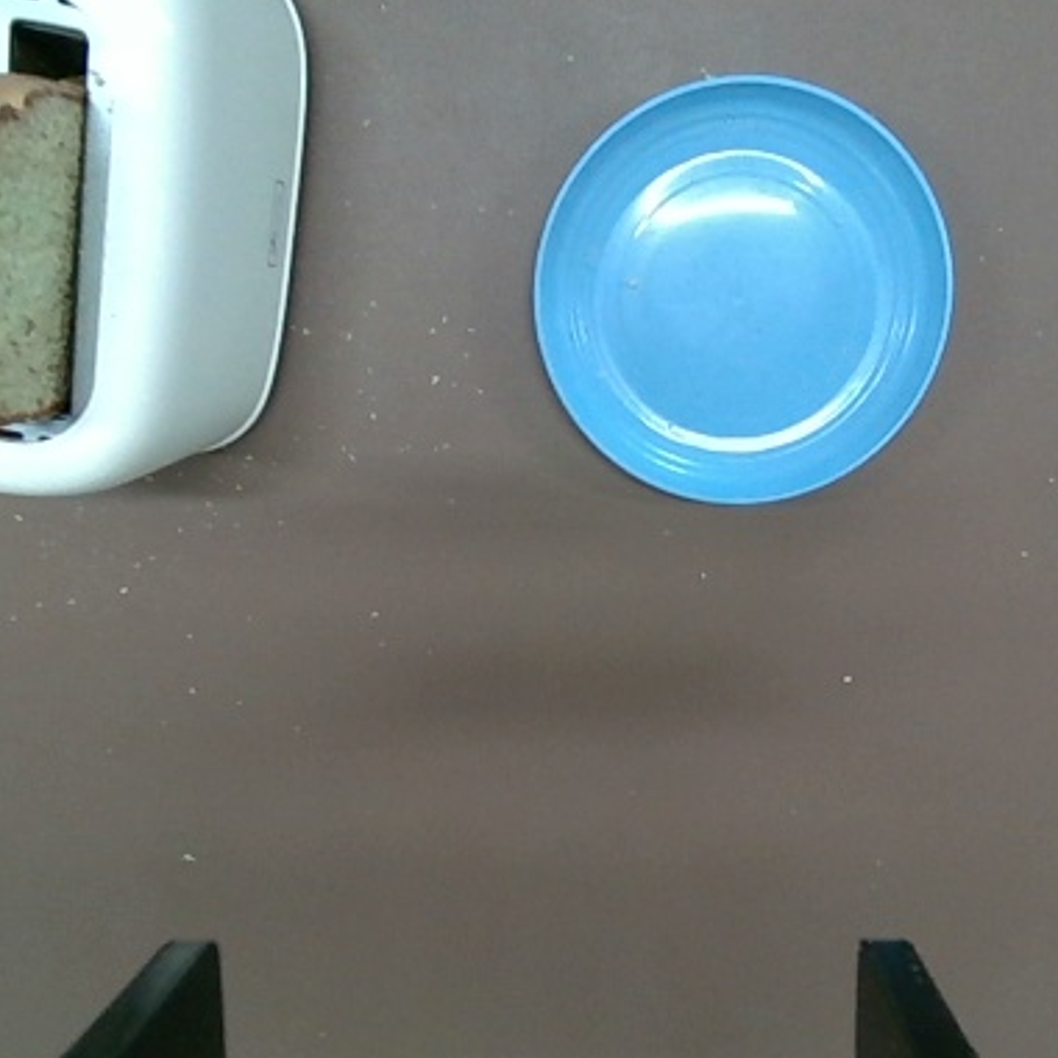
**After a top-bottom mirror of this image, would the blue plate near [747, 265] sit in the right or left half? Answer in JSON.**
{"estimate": "right"}

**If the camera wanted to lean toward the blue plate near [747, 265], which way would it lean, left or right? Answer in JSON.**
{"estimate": "right"}

